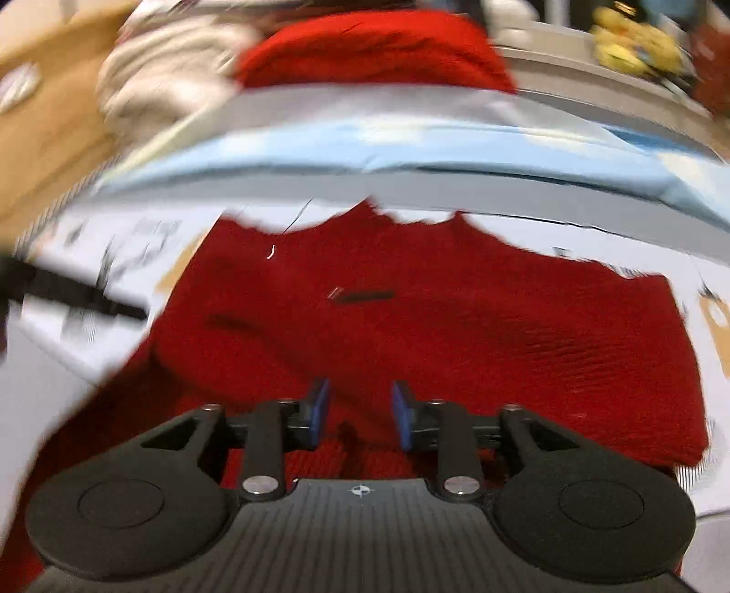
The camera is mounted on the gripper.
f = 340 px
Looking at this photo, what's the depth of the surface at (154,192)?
56.4 cm
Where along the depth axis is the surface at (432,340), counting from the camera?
22.9 cm
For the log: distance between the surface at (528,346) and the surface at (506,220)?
18.8 cm
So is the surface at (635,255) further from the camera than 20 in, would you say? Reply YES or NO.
NO
